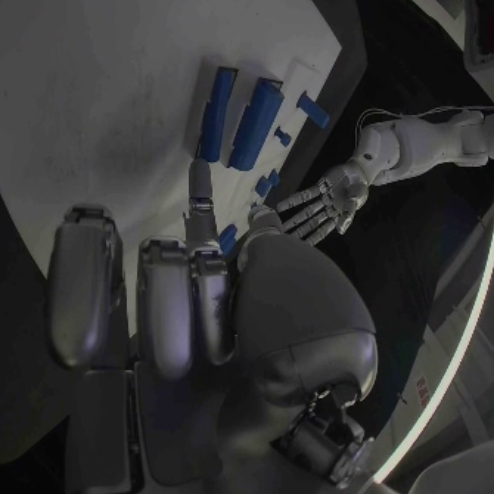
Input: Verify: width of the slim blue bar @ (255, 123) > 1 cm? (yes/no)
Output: yes
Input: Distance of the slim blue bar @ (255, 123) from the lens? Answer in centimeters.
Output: The camera is 15 cm from the slim blue bar @ (255, 123).
